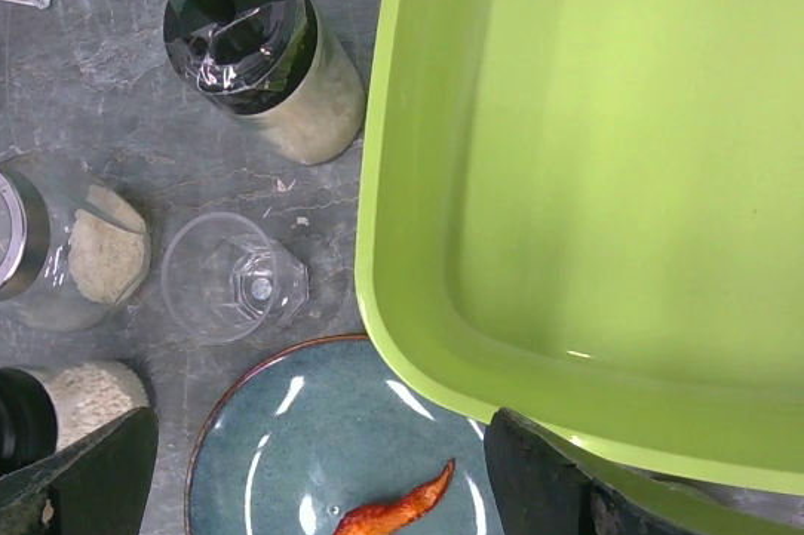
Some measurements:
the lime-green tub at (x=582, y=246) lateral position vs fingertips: 5.3 inches to the right.
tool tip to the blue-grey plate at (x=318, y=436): 7.5 inches.
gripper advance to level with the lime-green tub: 5.8 inches.
